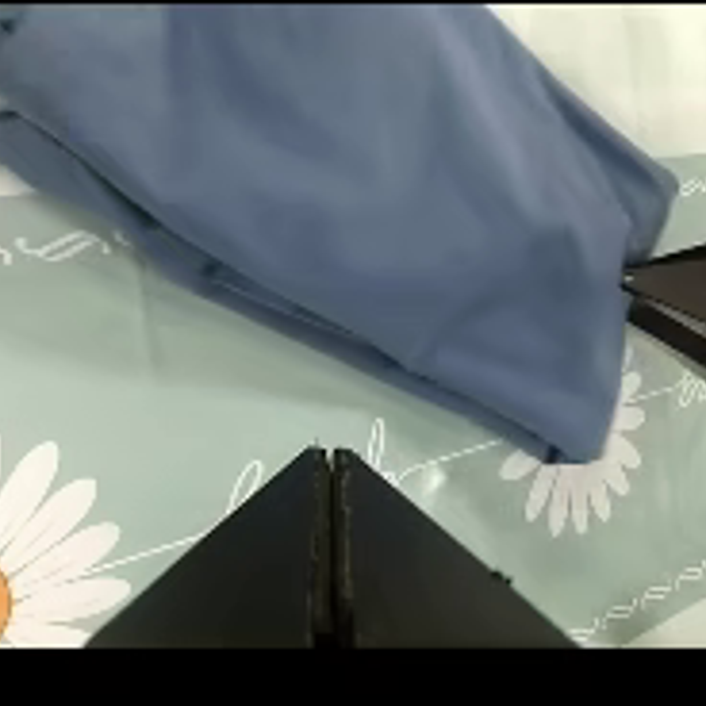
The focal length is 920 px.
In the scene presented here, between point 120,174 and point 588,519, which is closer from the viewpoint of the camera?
point 120,174

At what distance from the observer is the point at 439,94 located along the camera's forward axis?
0.404m

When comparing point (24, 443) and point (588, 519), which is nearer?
point (24, 443)

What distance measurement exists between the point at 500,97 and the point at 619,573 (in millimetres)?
257

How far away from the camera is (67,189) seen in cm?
31.4

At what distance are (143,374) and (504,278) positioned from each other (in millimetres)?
180

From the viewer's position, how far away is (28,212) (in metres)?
0.306

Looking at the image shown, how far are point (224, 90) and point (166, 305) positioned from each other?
0.086 m

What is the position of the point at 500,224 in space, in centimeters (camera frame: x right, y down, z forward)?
(6.8, -5.9, 42.5)

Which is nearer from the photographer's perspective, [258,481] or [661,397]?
[258,481]

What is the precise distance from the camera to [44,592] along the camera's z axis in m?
0.311

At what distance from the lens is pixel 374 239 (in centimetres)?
39.1

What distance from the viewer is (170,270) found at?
1.107 feet

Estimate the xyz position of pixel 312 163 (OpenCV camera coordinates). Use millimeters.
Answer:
(-16, -77, 373)

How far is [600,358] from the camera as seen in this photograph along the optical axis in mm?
465

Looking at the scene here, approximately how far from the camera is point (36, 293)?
308mm

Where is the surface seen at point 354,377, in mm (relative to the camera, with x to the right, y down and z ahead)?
(1, 10, 388)

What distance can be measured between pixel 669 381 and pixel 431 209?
0.200 metres

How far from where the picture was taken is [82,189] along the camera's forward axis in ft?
1.039

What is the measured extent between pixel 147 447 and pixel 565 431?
215mm

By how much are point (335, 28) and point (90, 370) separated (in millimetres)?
174
